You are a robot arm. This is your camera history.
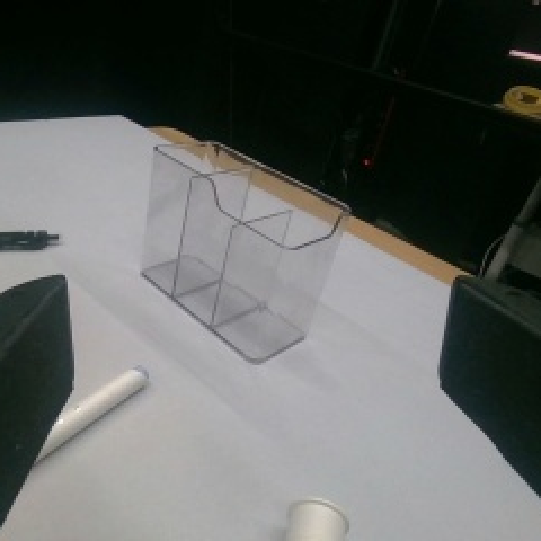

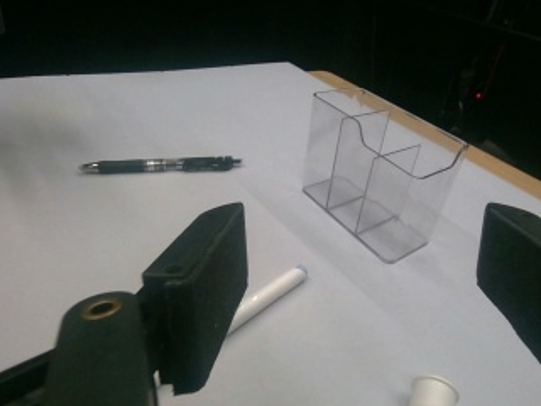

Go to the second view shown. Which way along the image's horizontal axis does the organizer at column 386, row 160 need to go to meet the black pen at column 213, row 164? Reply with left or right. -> left
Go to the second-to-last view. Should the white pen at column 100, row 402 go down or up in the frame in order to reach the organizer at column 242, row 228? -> up
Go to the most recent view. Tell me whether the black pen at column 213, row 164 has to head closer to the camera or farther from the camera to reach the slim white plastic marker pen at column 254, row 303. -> closer
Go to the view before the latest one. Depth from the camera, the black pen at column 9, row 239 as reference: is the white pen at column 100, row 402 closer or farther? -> closer
